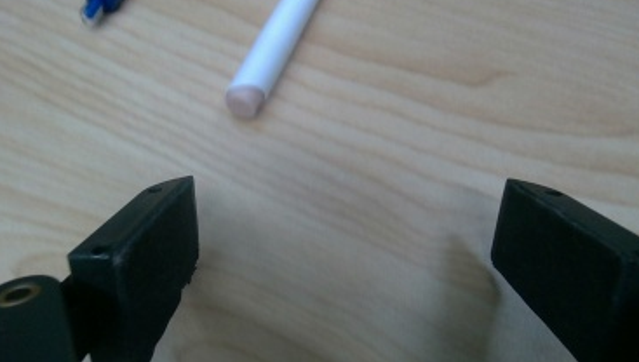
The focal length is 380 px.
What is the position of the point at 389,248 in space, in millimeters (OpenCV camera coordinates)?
(20, 19, 109)

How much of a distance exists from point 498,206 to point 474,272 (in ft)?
0.078

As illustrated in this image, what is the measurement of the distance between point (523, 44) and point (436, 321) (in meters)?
0.114

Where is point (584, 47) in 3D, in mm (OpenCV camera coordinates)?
(104, -52, 151)

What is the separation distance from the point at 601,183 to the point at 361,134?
7.8 centimetres

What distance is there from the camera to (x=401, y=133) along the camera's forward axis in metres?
0.127

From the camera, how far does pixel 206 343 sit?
94 mm

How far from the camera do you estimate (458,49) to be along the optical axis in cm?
14.7

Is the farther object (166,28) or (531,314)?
(166,28)

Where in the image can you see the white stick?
(281,40)

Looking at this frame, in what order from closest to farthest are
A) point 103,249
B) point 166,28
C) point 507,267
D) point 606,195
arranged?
point 103,249, point 507,267, point 606,195, point 166,28

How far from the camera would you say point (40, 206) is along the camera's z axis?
0.354ft

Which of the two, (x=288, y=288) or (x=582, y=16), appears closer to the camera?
(x=288, y=288)

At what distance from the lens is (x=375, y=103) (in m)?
0.132

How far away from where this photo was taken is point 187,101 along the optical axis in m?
0.128

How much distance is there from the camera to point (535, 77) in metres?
0.143

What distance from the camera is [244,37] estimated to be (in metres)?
0.145
